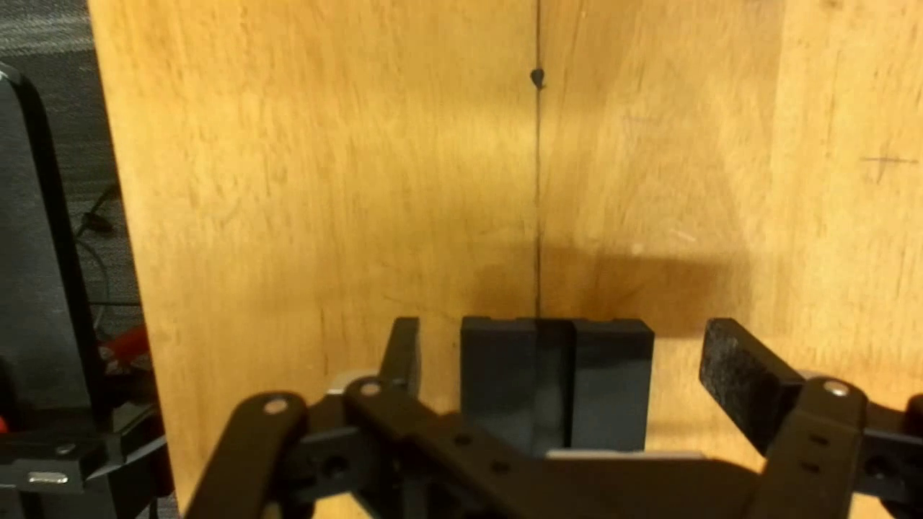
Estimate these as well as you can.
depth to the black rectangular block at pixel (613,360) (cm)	17.1
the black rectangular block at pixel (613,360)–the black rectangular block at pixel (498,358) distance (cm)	3.7
